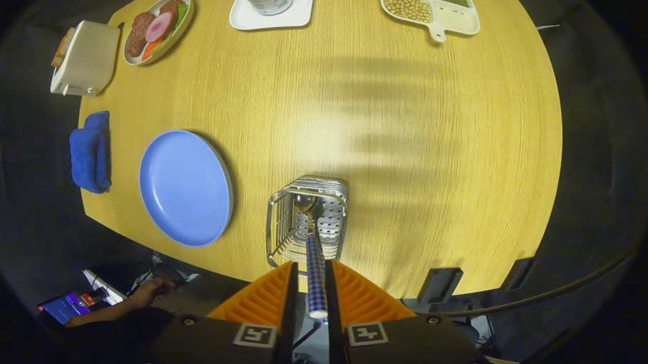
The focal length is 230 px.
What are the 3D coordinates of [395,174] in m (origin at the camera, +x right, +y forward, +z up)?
(0.092, 0.291, 0.010)

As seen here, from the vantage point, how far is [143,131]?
346 millimetres

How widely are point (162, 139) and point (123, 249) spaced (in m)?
1.27

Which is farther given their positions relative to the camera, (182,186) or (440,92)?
(182,186)

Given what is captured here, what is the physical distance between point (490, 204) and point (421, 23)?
0.31m

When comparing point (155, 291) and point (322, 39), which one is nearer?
point (322, 39)

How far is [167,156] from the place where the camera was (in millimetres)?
333

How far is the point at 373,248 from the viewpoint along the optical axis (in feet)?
1.04

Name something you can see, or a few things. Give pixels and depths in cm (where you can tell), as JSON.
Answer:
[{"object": "blue checked handle", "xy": [315, 282]}, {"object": "toaster", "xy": [86, 58]}, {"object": "blue plate", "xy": [184, 187], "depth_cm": 34.3}, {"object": "wire cutlery holder", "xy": [338, 211]}, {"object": "folded blue cloth", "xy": [90, 151]}]

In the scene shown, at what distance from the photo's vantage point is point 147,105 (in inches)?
13.14

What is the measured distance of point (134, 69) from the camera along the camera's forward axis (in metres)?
0.32

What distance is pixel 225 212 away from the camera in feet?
1.07

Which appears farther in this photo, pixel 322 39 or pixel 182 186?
pixel 182 186

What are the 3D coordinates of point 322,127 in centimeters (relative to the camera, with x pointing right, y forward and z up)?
(-0.1, 29.4, 8.1)

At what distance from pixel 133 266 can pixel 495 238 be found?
1.84m

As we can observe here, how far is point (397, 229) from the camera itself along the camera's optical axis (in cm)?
30.6

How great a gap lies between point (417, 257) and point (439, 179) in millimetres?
134

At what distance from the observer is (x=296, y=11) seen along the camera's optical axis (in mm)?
255
